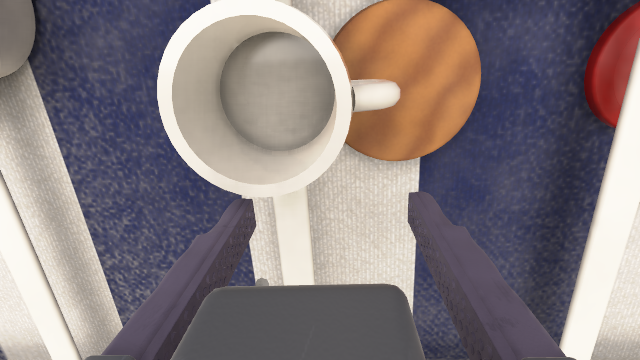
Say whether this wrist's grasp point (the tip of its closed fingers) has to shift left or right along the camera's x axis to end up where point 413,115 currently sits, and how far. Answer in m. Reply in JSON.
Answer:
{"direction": "right", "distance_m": 0.059}

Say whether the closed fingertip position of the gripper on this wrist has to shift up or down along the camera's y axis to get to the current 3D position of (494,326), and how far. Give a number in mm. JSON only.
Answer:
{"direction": "down", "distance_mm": 21}

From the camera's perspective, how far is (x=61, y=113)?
0.245 m

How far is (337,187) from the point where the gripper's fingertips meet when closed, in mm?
89

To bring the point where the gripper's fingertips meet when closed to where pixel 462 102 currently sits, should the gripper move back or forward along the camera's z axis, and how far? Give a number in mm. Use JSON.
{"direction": "forward", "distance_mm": 46}

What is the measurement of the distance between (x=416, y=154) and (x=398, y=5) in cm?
9.8

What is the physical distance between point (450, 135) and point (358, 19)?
0.328ft

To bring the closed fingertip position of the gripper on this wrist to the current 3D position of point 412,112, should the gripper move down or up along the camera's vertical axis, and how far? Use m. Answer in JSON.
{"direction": "up", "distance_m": 0.062}

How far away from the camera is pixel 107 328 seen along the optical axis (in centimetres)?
32.1

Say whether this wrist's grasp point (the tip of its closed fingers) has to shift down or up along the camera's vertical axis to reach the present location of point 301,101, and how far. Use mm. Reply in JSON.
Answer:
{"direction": "up", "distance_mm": 61}

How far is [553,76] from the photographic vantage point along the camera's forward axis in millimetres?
219

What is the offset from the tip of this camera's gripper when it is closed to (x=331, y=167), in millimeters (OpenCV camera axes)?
(4, -26, 82)

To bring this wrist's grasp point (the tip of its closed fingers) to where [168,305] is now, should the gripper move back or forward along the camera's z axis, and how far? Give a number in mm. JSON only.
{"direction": "back", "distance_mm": 75}

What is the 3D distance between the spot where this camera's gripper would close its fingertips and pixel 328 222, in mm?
101

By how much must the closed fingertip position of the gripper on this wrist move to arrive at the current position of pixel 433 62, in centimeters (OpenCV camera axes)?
(6.9, -9.2, 3.8)

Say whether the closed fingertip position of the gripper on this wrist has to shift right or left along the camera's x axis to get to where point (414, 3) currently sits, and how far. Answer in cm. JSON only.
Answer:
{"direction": "right", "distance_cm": 5.3}

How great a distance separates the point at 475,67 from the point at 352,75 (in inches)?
3.15

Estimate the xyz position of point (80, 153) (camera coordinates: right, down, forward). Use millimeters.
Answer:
(-194, -22, 256)

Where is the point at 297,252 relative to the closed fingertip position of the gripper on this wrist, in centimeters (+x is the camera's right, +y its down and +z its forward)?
(-2.1, 3.5, 5.5)

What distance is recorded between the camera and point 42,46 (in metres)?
0.229
